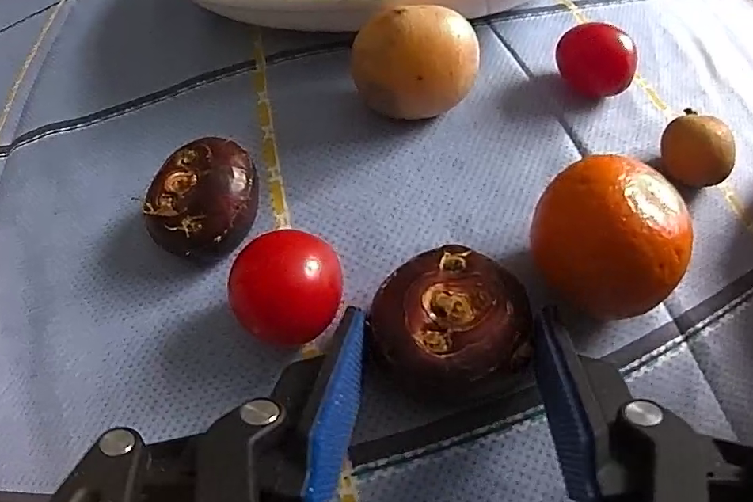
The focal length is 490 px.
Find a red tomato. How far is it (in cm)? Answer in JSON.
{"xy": [595, 58], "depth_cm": 17.5}
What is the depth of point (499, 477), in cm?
10.7
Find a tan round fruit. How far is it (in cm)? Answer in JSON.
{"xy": [414, 60], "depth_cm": 15.3}
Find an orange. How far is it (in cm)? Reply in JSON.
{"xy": [610, 235], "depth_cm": 11.1}
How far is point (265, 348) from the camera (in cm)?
12.6
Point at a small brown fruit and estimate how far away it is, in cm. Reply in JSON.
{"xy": [696, 149], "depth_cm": 15.4}
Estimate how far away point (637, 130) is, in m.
0.182
